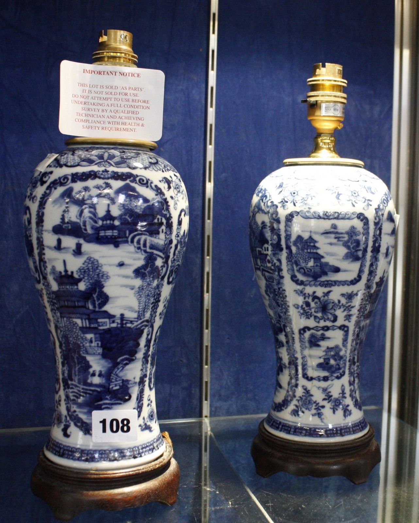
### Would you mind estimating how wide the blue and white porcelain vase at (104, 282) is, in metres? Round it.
0.11 metres

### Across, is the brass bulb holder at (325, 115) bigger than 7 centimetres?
no

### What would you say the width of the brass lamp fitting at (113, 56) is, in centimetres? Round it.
4 centimetres

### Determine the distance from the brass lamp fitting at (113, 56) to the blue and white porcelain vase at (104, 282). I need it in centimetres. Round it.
19 centimetres

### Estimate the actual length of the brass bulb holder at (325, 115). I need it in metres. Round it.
0.09 metres

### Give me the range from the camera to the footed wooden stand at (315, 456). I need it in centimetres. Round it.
89 centimetres

